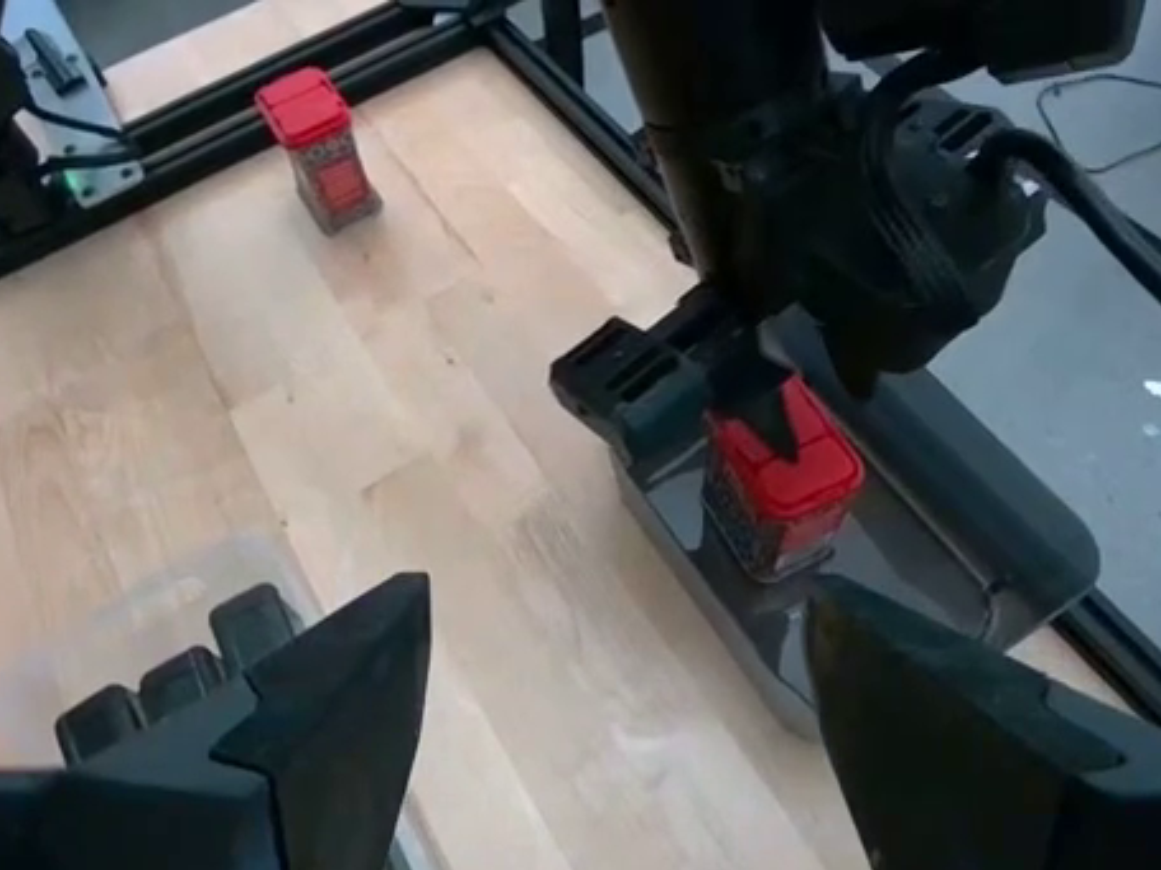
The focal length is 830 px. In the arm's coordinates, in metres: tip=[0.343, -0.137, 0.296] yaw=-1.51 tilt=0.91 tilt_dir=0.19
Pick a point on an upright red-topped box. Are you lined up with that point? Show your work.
Upright red-topped box: at (782, 484)
Where the gripper would land if lowered vertically: (674, 849)
Gap right in the picture ≈ 0.057 m
Gap up in the picture ≈ 0.131 m
Picture right, in the arm's axes = (cos(yaw), sin(yaw)) = (cos(-1.51), sin(-1.51)) = (0.061, -0.998)
Picture up, in the arm's axes = (-sin(yaw), cos(yaw)) = (0.998, 0.061)
Move = gap right · picture right + gap up · picture up = 0.057 · (0.061, -0.998) + 0.131 · (0.998, 0.061) = (0.134, -0.049) m
Target = tip + move = (0.343, -0.137) + (0.134, -0.049) = (0.477, -0.186) m
Distance to move = √(0.134² + (-0.049)²) = 0.143 m
Lined up (within 0.02 m)? 0.143 ≥ 0.02, so no
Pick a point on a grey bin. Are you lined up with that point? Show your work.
Grey bin: at (1019, 532)
Where the gripper would land if lowered vertically: (674, 849)
Gap right in the picture ≈ 0.160 m
Gap up in the picture ≈ 0.117 m
Picture right, in the arm's axes = (cos(yaw), sin(yaw)) = (cos(-1.51), sin(-1.51)) = (0.061, -0.998)
Picture up, in the arm's axes = (-sin(yaw), cos(yaw)) = (0.998, 0.061)
Move = gap right · picture right + gap up · picture up = 0.160 · (0.061, -0.998) + 0.117 · (0.998, 0.061) = (0.127, -0.153) m
Target = tip + move = (0.343, -0.137) + (0.127, -0.153) = (0.470, -0.290) m
Distance to move = √(0.127² + (-0.153)²) = 0.199 m
Lined up (within 0.02 m)? 0.199 ≥ 0.02, so no
